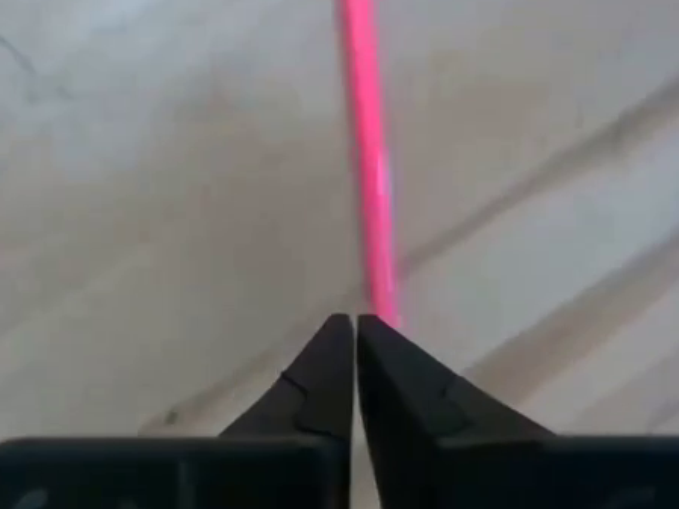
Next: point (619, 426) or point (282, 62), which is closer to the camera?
point (282, 62)
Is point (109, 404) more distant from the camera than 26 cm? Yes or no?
no
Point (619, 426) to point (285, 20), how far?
approximately 18.9 cm
